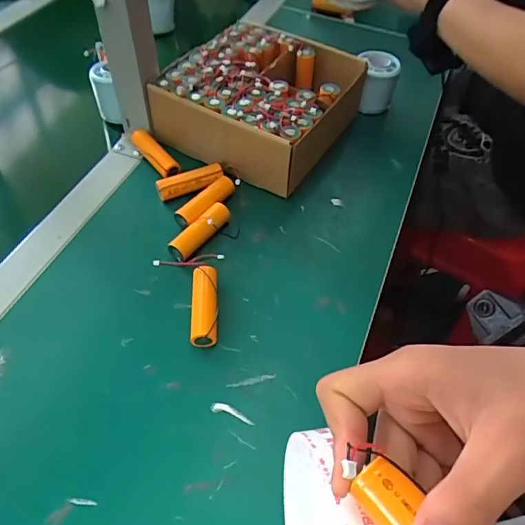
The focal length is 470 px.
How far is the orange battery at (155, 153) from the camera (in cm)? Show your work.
Edge pixels: (133, 131), (174, 174)
Physical size ~ 6.6 cm
Apparent size = sqrt((174 - 133)**2 + (174 - 131)**2) = 59 px
Depth = focal length * physical size / apparent size = 470 * 6.6 / 59 = 52.6 cm
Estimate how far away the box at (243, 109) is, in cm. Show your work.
Edge pixels: (174, 62), (339, 136)
Physical size ~ 21.2 cm
Apparent size = sqrt((339 - 174)**2 + (136 - 62)**2) = 181 px
Depth = focal length * physical size / apparent size = 470 * 21.2 / 181 = 55.0 cm
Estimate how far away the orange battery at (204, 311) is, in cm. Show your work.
Edge pixels: (206, 265), (203, 348)
Physical size ~ 7.3 cm
Apparent size = sqrt((206 - 203)**2 + (348 - 265)**2) = 83 px
Depth = focal length * physical size / apparent size = 470 * 7.3 / 83 = 41.3 cm
